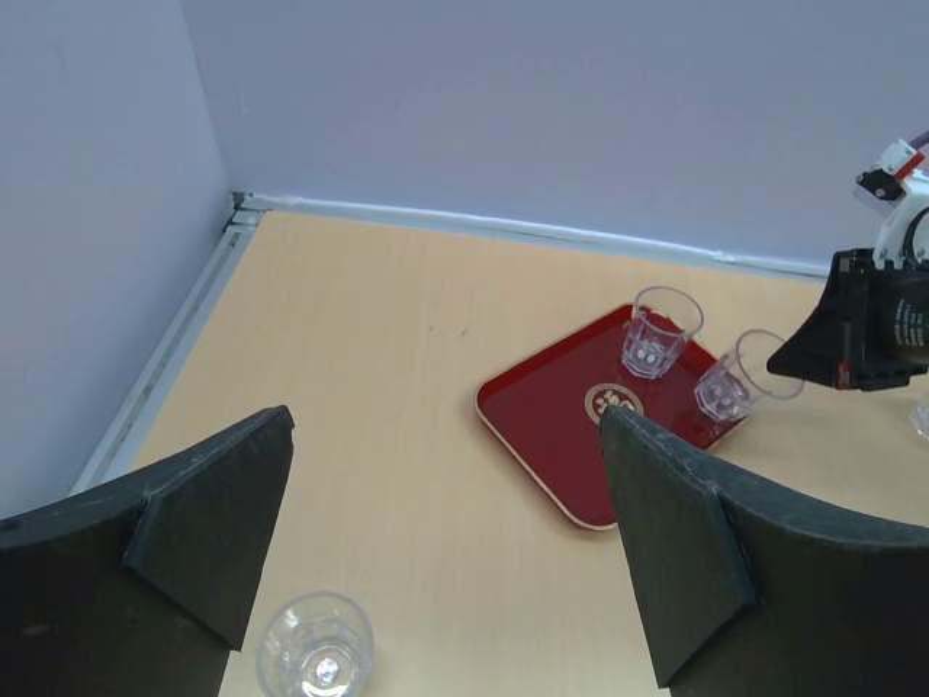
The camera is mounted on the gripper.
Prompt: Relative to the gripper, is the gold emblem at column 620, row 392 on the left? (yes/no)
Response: no

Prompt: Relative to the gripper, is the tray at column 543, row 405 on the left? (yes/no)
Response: no

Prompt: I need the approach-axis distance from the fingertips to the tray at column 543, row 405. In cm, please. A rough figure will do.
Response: 21 centimeters

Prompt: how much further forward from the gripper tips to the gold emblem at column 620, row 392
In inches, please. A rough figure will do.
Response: 9 inches

